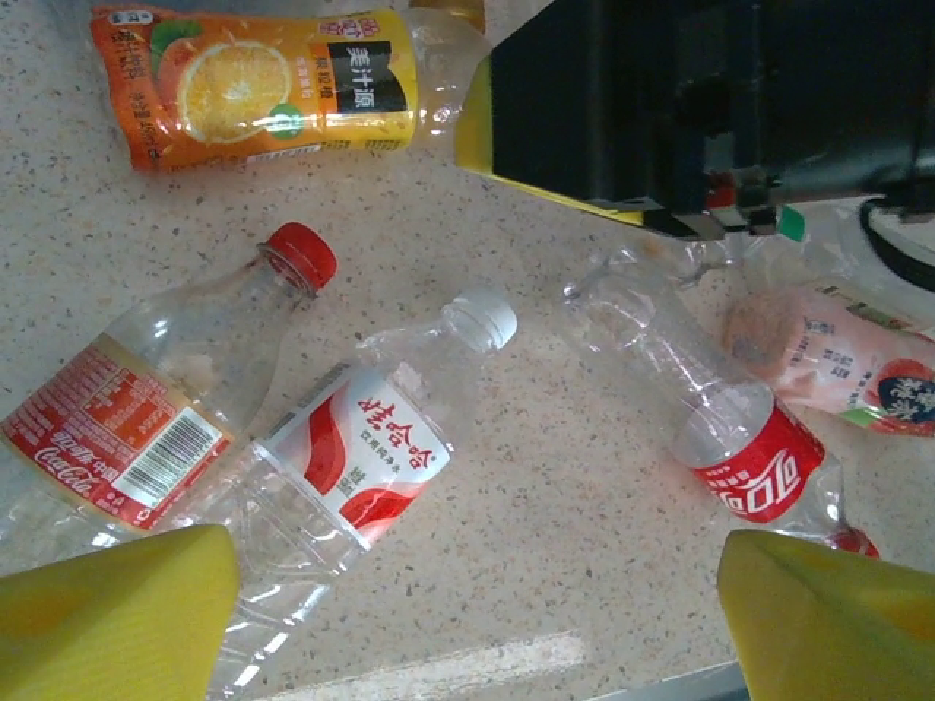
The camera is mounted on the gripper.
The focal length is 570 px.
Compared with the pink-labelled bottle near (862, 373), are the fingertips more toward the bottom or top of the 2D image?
bottom

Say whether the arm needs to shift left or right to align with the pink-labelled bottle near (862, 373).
right

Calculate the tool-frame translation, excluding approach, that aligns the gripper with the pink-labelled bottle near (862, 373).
right by 229 millimeters, down by 91 millimeters

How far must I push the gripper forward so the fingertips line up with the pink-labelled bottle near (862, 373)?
228 millimeters

